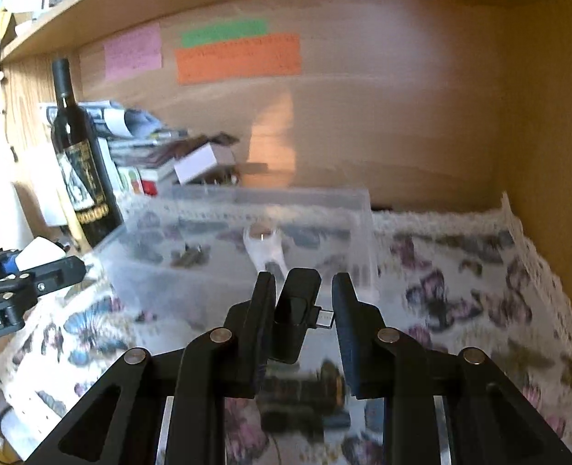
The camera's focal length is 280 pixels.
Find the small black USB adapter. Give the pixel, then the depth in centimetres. 297,313, 12 centimetres
